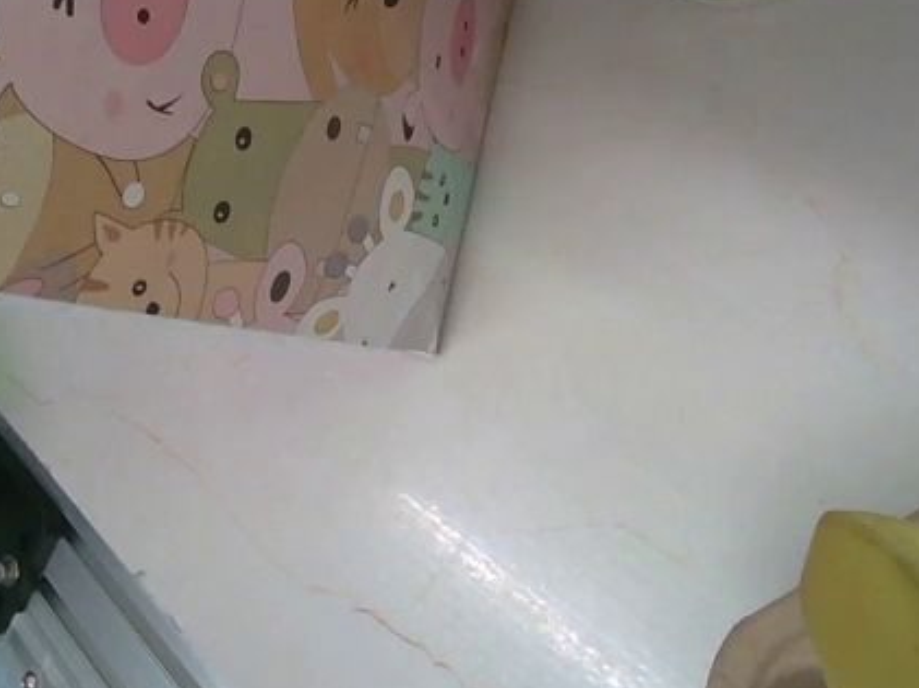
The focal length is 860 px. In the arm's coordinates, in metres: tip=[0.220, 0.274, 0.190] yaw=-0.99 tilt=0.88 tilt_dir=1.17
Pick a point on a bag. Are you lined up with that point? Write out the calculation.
Bag: pixel (114, 9)
Spot straight below the gripper: (734, 491)
Error right in the picture ≈ -0.071 m
Error up in the picture ≈ 0.094 m
Picture right, in the arm's axes = (cos(yaw), sin(yaw)) = (cos(-0.99), sin(-0.99)) = (0.549, -0.836)
Picture up, in the arm's axes = (-sin(yaw), cos(yaw)) = (0.836, 0.549)
Move = error right * picture right + error up * picture up = -0.071 * (0.549, -0.836) + 0.094 * (0.836, 0.549) = (0.040, 0.111) m
New position = tip + move = (0.220, 0.274) + (0.040, 0.111) = (0.260, 0.385) m
Distance to move = sqrt(0.040^2 + 0.111^2) = 0.118 m
Lined up (within 0.02 m)? 0.118 >= 0.02, so no
